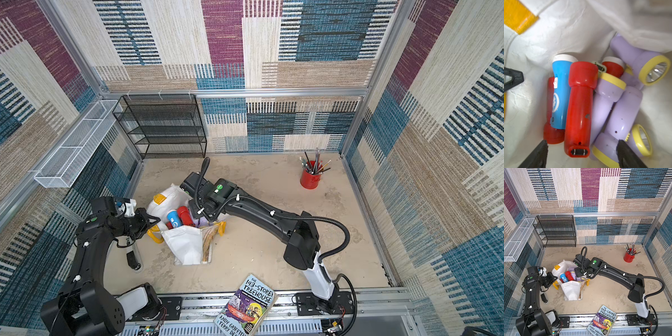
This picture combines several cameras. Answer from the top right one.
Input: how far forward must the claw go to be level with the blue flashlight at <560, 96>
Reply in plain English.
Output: Along the gripper's pointing direction, the blue flashlight at <560, 96> lies ahead of the fingertips by 8.4 cm.
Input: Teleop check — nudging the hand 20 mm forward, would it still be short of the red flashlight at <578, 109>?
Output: yes
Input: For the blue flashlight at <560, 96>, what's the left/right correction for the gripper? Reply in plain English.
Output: Measured sideways from the fingers, the position of the blue flashlight at <560, 96> is 3.8 cm left.
